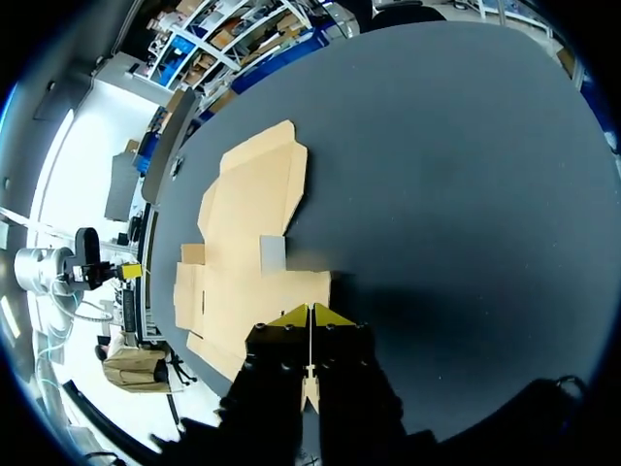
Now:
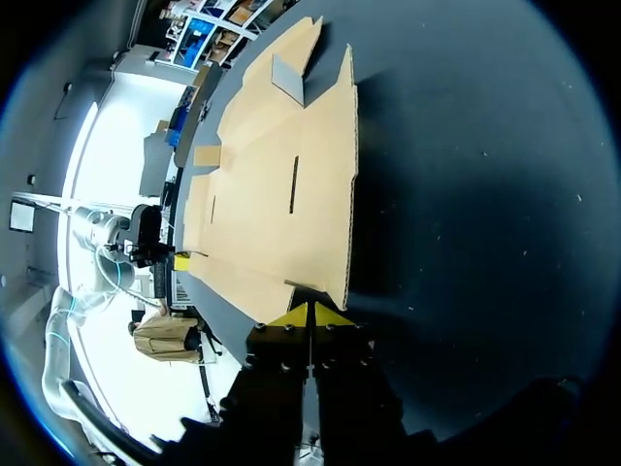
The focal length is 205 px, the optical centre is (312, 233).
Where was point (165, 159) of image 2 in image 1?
[131, 183]
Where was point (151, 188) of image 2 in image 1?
[117, 212]
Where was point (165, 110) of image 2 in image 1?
[136, 127]
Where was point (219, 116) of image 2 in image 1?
[196, 193]
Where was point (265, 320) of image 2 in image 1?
hidden
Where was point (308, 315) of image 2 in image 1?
on the gripper
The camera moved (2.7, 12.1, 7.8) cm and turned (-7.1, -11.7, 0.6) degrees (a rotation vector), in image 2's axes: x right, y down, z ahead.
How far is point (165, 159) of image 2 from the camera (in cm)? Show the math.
Match in image 1: (131, 183)
Lens distortion: too large to triangulate
Depth by eye ≈ 221.6 cm
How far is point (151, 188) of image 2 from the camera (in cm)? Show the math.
Match in image 1: (117, 212)
Lens distortion: too large to triangulate
Depth by eye ≈ 219.1 cm
